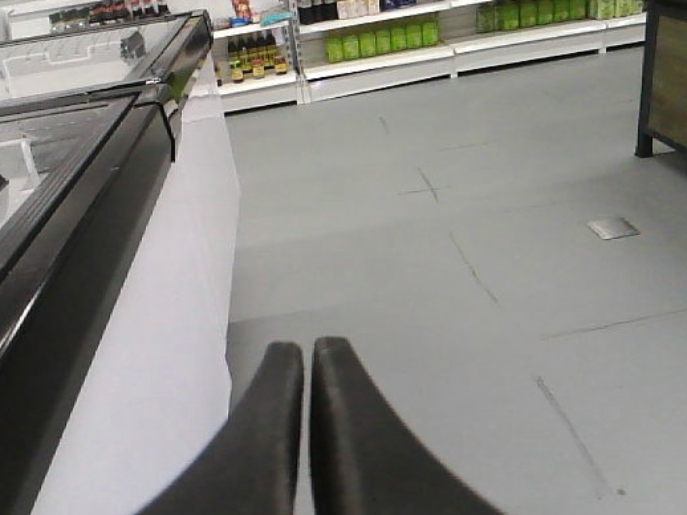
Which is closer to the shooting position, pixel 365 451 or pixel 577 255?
pixel 365 451

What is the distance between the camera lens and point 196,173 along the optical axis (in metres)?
1.162

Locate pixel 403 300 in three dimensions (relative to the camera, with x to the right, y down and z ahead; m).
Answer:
(0.169, 0.121, 1.868)

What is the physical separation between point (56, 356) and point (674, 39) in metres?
2.303

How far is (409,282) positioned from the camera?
76.85 inches

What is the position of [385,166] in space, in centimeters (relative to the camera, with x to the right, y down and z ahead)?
(17.8, -38.9, 278.7)

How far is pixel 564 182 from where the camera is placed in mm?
2425

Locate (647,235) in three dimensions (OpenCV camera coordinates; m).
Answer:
(0.906, -0.068, 2.021)

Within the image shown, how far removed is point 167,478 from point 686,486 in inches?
38.67

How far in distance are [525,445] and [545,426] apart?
6.9 centimetres

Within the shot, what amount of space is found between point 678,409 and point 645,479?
0.704 ft

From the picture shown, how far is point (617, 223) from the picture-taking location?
2.111 m

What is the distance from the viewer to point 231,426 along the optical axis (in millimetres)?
87

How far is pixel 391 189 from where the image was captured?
2575mm

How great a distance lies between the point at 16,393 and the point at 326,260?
1.774 m

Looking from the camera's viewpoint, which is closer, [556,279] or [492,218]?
[556,279]

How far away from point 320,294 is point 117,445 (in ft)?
4.623

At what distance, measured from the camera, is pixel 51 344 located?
41.4cm

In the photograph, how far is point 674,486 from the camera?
1.242 metres

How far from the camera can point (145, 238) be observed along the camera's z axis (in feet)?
2.402

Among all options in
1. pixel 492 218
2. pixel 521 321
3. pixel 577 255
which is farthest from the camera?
pixel 492 218

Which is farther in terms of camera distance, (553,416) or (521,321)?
(521,321)

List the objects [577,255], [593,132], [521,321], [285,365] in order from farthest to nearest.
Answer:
[593,132], [577,255], [521,321], [285,365]
